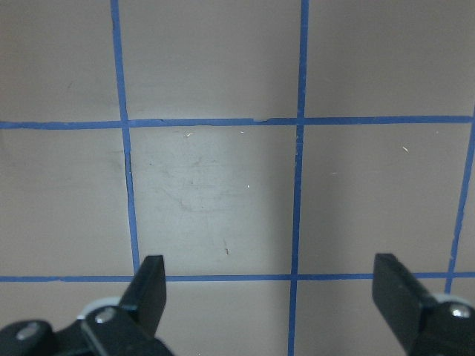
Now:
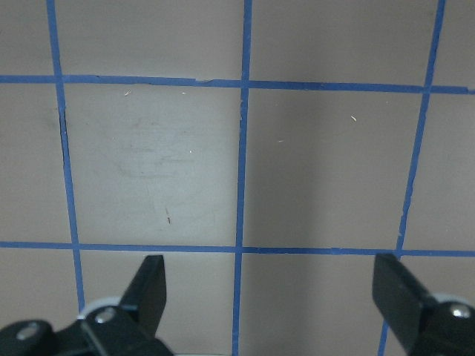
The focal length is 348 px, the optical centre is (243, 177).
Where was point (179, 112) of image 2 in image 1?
[238, 150]
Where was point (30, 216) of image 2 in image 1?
[95, 251]
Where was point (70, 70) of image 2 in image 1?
[136, 115]
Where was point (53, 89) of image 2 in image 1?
[120, 133]
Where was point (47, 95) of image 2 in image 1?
[114, 139]
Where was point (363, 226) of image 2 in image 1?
[415, 251]
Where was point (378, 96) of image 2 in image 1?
[429, 128]
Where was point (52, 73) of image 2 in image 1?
[119, 119]
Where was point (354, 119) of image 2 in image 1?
[406, 149]
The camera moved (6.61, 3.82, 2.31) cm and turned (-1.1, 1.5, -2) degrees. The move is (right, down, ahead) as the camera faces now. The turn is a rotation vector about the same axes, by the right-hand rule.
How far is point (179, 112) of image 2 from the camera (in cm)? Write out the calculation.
Match in image 1: (238, 150)
Lens distortion: small
Corrected for the turn = (238, 150) rotated by (1.1, -1.5, 2) degrees = (230, 143)
Disparity in x = 230 - 179 = 51 px
Pixels from centre = 230 - 243 = -13 px
Depth = (focal length * move right - pixels from centre * move ahead) / disparity = (348 * 6.61 - (-13) * 2.31) / 51 = (2300.28 - (-30.03)) / 51 = 2330.31 / 51 = 45.7 cm
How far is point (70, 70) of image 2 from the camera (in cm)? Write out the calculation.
Match in image 1: (136, 115)
Lens distortion: small
Corrected for the turn = (136, 115) rotated by (1.1, -1.5, 2) degrees = (128, 104)
Disparity in x = 128 - 70 = 58 px
Pixels from centre = 128 - 243 = -115 px
Depth = (focal length * move right - pixels from centre * move ahead) / disparity = (348 * 6.61 - (-115) * 2.31) / 58 = (2300.28 - (-265.65)) / 58 = 2565.93 / 58 = 44.2 cm
